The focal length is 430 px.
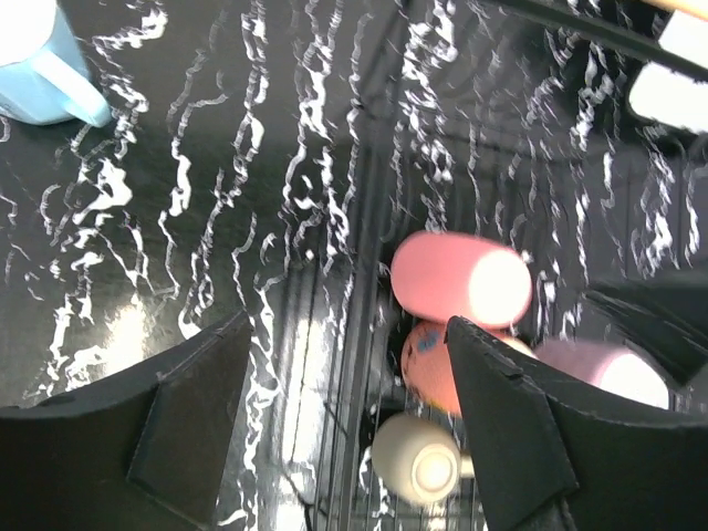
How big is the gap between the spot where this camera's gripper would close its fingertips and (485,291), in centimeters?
17.1

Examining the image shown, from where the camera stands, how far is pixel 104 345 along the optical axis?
1.130ft

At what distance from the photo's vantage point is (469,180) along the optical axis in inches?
17.84

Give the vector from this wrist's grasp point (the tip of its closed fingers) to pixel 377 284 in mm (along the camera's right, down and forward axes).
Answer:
(23, -5, 266)

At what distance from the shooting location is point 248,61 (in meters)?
0.396

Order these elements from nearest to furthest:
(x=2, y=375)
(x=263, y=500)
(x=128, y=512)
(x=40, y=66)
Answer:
1. (x=128, y=512)
2. (x=40, y=66)
3. (x=2, y=375)
4. (x=263, y=500)

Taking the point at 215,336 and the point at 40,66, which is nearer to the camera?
the point at 215,336

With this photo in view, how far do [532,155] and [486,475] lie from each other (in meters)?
0.443

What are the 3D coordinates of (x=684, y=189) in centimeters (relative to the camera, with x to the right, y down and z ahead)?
(41.9, -10.2, 54.3)

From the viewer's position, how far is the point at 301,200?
0.400 meters

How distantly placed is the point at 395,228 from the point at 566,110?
0.264 meters

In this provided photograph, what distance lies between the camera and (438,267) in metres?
0.327

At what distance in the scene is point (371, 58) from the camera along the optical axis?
432 mm

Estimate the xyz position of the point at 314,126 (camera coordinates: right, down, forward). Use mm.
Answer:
(-39, -136, 409)

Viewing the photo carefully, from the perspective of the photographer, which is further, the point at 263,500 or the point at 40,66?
the point at 263,500

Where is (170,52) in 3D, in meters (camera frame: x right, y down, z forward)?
(-0.163, -0.191, 0.376)

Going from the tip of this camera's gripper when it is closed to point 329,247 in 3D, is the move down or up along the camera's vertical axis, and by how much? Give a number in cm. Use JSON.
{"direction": "up", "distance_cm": 4.0}

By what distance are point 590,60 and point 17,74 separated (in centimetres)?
56.6

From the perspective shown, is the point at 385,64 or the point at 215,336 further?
the point at 385,64

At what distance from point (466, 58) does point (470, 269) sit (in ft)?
0.935

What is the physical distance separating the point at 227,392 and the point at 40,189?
0.321 m

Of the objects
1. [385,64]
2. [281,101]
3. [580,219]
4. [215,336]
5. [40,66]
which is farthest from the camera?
[580,219]

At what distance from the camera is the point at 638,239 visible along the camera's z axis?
515mm

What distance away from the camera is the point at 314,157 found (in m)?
0.407

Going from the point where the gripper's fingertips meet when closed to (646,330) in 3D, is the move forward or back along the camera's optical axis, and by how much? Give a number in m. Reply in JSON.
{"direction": "forward", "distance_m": 0.082}

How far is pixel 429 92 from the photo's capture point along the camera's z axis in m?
0.448

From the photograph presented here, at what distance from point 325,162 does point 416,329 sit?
178 mm
